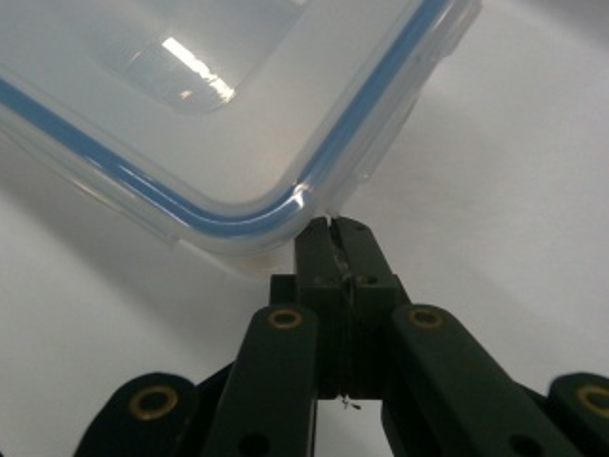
Q: Tell me the distance from the viewpoint to the spot at pixel <84, 73>. Measure in meters.
A: approximately 0.180 meters
Q: Tell me the distance from the viewpoint to the spot at pixel <286, 301>. Measure in meters.
A: approximately 0.090 meters
Q: Tell me the distance from the viewpoint to the spot at pixel <267, 292>. Measure in meters.
A: approximately 0.151 meters
Q: Tell me the distance from the viewpoint to the spot at pixel <221, 318>. Measure in meters.
A: approximately 0.150 meters
Q: Tell me the distance from the viewpoint to the spot at pixel <507, 301>. Measure in meters.
A: approximately 0.151 meters
